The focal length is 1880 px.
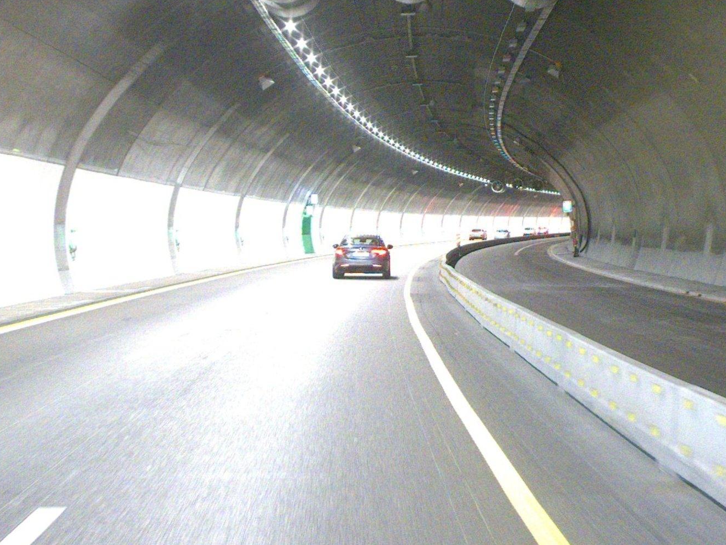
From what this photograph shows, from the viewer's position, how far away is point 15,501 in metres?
10.6

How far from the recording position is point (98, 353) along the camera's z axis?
22.7 m

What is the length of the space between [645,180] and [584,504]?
6323cm

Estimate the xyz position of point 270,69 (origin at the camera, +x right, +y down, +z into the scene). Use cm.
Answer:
(-296, -641, 5999)

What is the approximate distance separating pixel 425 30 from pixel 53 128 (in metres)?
27.6

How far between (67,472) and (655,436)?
4022mm

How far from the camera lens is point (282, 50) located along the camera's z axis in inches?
2261

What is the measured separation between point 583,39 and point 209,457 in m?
44.8

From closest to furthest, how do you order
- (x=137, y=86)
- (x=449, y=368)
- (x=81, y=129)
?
(x=449, y=368), (x=81, y=129), (x=137, y=86)

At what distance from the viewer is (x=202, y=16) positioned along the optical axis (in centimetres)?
4346

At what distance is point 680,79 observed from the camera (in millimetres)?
50043

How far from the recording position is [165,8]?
39863 millimetres

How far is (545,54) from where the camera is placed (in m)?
64.0

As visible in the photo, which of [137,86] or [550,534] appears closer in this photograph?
[550,534]

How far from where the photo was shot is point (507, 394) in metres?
17.6

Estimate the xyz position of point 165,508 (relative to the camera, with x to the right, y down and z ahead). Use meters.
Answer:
(-1.09, 1.29, 10.34)

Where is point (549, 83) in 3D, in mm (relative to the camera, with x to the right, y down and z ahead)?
(7216, -7240, 72958)

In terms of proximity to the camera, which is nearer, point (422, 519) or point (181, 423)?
point (422, 519)

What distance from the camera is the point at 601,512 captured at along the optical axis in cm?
1019

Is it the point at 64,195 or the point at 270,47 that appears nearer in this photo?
the point at 64,195

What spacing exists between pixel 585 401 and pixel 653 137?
48.1m

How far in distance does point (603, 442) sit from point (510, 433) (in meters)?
0.77

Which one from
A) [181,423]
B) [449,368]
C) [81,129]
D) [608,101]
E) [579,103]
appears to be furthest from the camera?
[579,103]
